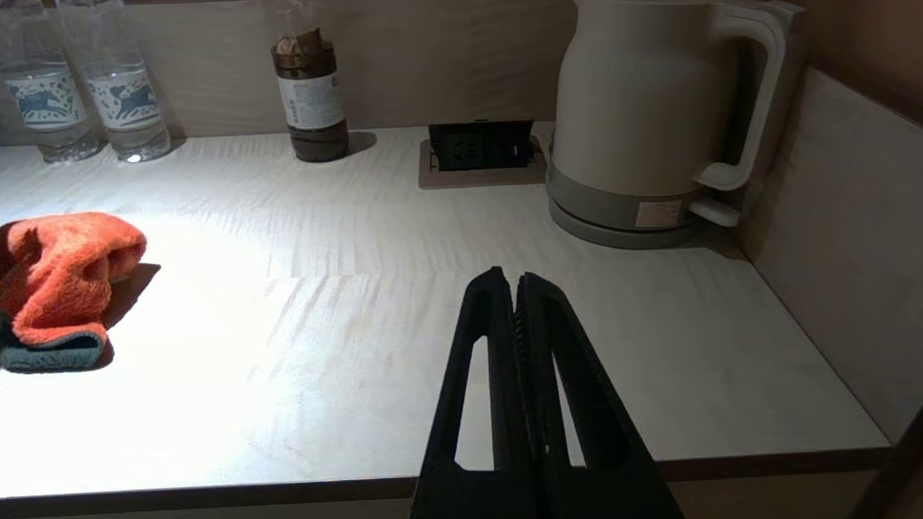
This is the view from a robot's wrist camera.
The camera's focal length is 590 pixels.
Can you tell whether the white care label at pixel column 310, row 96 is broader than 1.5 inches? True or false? True.
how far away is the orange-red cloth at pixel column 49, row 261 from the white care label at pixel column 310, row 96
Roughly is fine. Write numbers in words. Twelve inches.
